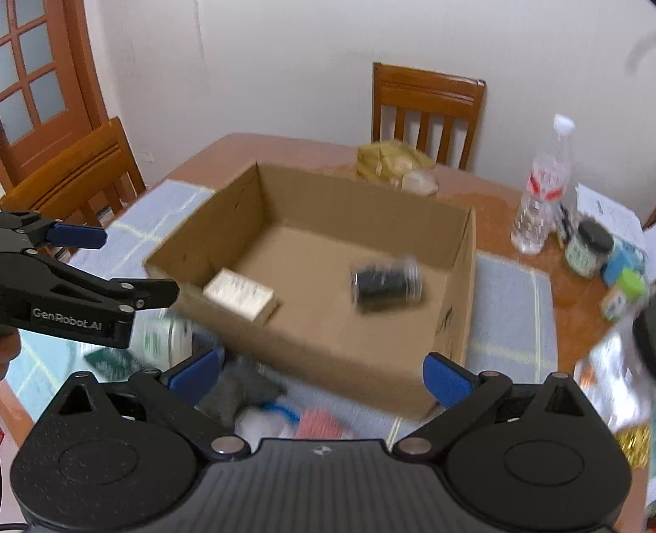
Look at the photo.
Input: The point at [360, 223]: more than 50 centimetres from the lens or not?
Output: no
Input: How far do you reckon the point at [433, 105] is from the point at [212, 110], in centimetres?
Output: Straight line: 101.5 centimetres.
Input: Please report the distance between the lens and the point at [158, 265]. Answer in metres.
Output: It's 0.294 metres away.
